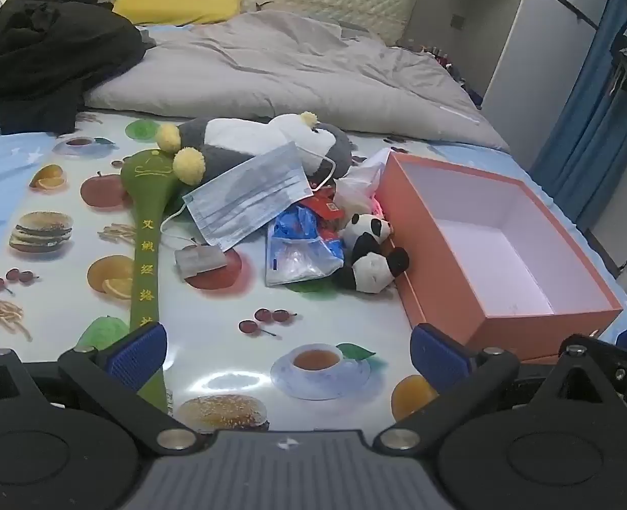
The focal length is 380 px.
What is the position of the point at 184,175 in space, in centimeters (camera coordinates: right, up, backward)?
(-17.3, 10.6, -48.3)

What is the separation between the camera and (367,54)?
1356 millimetres

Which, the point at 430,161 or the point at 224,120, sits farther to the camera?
the point at 430,161

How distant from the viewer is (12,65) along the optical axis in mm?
522

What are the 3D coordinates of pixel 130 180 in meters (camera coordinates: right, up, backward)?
(-0.269, 0.108, -0.506)

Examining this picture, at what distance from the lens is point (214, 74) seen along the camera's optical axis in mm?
882

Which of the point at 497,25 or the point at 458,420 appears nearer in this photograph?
the point at 458,420

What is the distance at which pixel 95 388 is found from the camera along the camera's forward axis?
7.1 centimetres

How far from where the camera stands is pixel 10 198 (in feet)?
1.503

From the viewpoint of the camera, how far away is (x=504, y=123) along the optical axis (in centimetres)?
206.6

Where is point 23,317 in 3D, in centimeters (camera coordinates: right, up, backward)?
(-32.3, -7.5, -33.2)

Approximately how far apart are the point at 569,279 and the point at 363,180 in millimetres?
393

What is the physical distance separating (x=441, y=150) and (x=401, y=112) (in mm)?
164

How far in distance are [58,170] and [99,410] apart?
64.0cm

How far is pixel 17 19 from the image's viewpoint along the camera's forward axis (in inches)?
20.45

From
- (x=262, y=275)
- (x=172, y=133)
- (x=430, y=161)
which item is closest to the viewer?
(x=262, y=275)

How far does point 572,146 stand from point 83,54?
8.858 ft

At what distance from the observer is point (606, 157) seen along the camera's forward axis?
1809 mm

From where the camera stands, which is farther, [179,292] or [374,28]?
[374,28]

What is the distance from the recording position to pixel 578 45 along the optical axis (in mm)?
1729

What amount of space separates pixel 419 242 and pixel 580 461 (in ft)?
1.467

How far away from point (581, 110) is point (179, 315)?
2.675 m

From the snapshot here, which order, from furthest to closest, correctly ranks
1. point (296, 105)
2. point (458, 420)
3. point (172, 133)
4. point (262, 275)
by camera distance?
point (296, 105)
point (172, 133)
point (262, 275)
point (458, 420)
